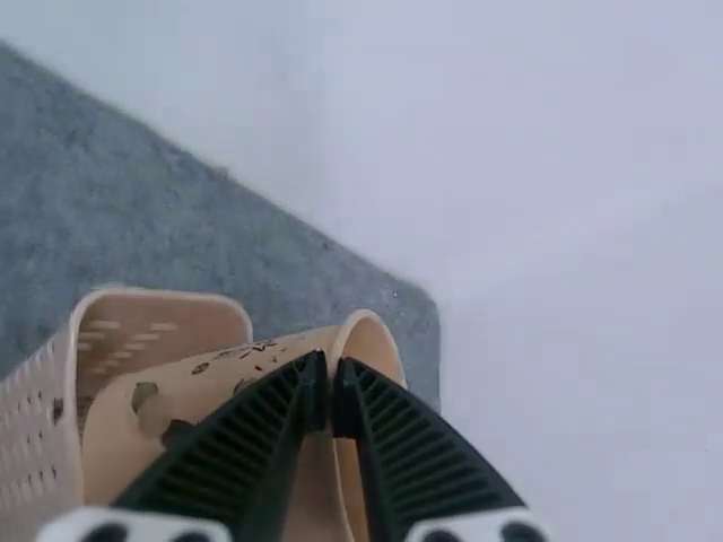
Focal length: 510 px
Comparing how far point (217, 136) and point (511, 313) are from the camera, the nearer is point (217, 136).
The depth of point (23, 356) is 30.4 cm.
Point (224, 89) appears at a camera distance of 43.7 cm.
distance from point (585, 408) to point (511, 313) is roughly 13.5 cm
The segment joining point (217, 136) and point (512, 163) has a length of 27.9 cm.
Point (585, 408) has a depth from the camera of 48.1 cm.
